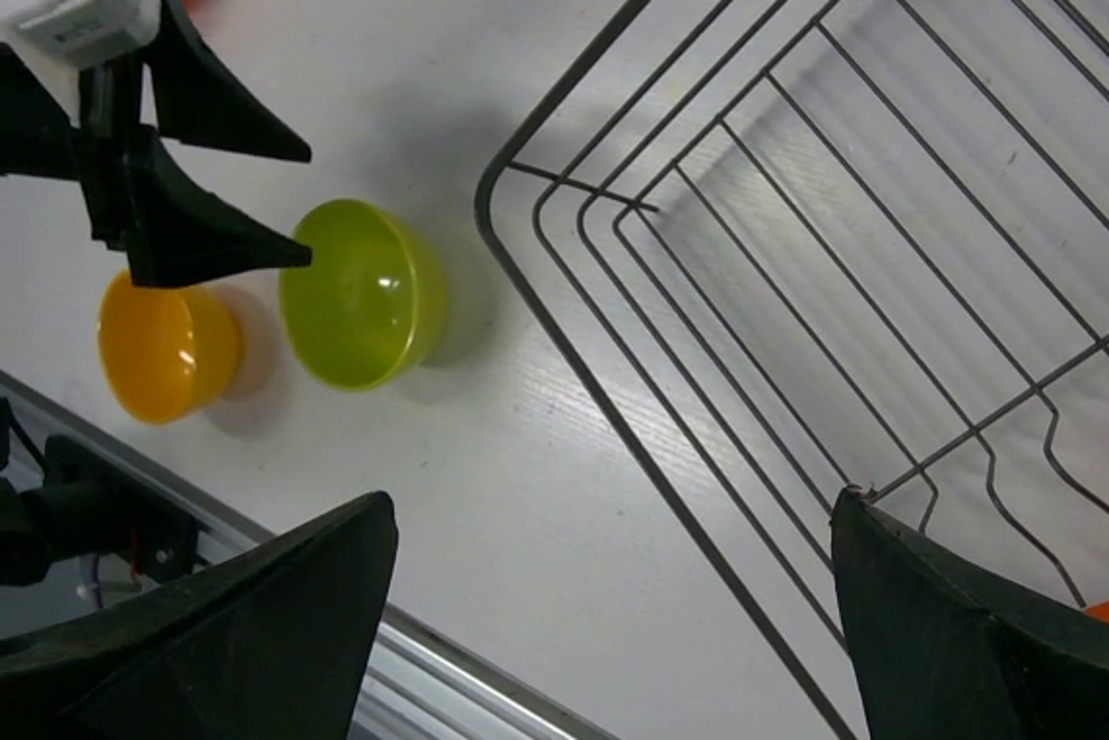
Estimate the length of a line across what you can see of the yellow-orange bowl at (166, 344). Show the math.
Real size ≈ 10.9 cm
Edges: (97, 339), (240, 368)
Apparent size = √((240 − 97)² + (368 − 339)²) = 146 px
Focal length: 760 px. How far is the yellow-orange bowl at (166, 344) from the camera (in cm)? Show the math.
Distance from the camera = focal length × real size / apparent size = 760 × 10.9 / 146 = 56.7 cm
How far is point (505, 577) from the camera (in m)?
0.49
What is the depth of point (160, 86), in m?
0.39
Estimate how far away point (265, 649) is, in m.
0.10
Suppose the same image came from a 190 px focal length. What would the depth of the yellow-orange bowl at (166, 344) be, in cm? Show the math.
Distance from the camera = focal length × real size / apparent size = 190 × 10.9 / 146 = 14.2 cm
